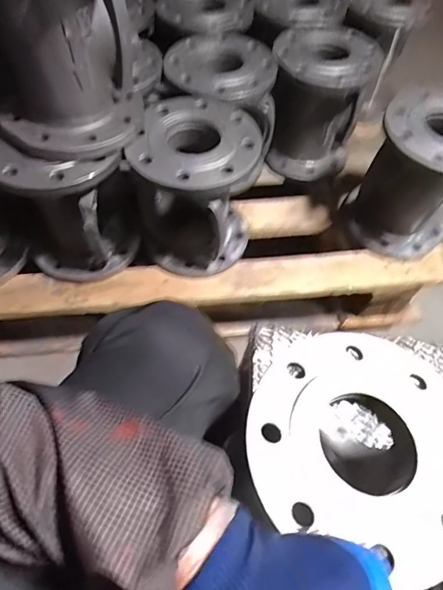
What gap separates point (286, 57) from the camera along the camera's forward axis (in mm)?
653

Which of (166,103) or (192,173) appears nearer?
(192,173)

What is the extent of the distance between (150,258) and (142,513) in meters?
0.537

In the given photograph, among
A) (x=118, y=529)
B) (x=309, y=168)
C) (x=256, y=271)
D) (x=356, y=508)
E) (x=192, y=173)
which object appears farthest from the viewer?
(x=309, y=168)

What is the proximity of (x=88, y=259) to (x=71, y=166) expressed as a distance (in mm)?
209

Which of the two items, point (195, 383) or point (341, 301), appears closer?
point (195, 383)

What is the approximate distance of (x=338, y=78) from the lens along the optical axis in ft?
2.061

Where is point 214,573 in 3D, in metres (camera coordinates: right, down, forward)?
(-0.004, 0.156, 0.217)

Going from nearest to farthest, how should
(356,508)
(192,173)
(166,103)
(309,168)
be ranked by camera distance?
1. (356,508)
2. (192,173)
3. (166,103)
4. (309,168)

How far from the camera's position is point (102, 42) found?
1.628ft

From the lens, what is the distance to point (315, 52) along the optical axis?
2.155 feet

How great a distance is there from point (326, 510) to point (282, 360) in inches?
4.81

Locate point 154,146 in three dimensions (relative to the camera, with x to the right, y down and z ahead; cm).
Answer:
(-9.5, -20.9, 54.7)

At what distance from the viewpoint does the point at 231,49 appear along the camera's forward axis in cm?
71.3

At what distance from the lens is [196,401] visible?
335 mm

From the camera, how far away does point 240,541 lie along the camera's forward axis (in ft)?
0.759

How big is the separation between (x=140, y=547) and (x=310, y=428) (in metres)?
0.167

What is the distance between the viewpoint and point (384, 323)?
2.684ft

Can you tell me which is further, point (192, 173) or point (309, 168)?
point (309, 168)

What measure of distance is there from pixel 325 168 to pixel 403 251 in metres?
0.235

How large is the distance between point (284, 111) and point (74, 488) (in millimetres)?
671

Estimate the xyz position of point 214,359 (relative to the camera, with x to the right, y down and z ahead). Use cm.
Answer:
(-0.6, 5.6, 33.8)

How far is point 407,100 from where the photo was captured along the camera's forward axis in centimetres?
58.9
